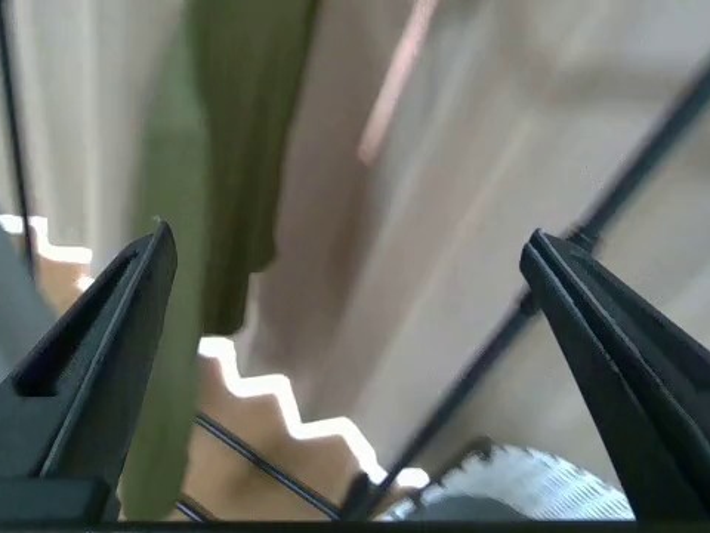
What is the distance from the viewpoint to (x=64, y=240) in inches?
43.17

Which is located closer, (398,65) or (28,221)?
(398,65)

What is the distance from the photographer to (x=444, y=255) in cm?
74.2

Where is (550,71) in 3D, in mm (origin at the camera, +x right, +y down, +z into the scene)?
(216, -215, 547)

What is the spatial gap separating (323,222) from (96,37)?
45.1cm

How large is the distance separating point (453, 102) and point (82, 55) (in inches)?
24.81

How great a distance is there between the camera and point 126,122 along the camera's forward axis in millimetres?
791

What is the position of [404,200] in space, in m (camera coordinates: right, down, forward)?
(0.072, -0.096, 0.709)

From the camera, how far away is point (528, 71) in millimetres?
554

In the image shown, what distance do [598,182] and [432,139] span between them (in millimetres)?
206

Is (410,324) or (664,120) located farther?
(410,324)

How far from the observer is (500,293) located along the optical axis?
0.75 meters

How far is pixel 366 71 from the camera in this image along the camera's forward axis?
621 mm

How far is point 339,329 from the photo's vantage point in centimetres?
92.5

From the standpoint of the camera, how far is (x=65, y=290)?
3.563 feet

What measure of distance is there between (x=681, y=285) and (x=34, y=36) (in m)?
1.05

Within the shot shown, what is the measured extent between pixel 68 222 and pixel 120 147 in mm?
351

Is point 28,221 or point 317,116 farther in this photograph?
point 28,221

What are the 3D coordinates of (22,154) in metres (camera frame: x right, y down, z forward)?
(-0.669, -0.226, 0.915)

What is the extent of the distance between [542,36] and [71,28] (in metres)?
0.70

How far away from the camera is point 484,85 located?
1.898ft
